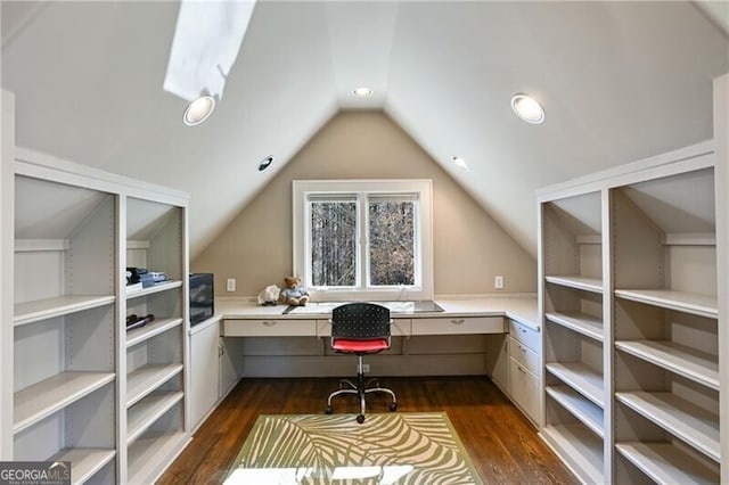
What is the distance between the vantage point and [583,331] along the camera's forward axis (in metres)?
2.18

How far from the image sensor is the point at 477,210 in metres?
3.87

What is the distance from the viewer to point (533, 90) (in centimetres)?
186

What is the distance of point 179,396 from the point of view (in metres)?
2.51

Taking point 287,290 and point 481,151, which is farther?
point 287,290

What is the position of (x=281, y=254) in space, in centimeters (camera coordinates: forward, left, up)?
(385, 86, -12)

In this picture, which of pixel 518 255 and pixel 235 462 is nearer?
pixel 235 462

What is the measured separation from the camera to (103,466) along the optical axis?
1.80 metres

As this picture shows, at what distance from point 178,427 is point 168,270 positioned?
110 centimetres

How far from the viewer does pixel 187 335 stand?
2594mm

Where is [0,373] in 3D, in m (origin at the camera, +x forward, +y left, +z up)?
(1.16, 1.14, -0.41)

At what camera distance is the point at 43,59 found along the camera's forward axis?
114cm

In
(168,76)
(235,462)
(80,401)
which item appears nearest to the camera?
(168,76)

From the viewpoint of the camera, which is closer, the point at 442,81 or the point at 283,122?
the point at 442,81

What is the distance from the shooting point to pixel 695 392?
1.83 m

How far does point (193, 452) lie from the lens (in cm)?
245

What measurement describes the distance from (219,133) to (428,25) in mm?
1366

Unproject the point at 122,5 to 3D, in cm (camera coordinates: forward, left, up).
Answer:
(119, 78, 76)

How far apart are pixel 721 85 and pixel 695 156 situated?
0.33 m

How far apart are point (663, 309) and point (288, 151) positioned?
3025mm

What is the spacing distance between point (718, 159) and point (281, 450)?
8.84ft

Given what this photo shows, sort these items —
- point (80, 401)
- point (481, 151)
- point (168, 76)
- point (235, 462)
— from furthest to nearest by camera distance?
point (481, 151), point (235, 462), point (80, 401), point (168, 76)

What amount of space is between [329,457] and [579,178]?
7.56 ft
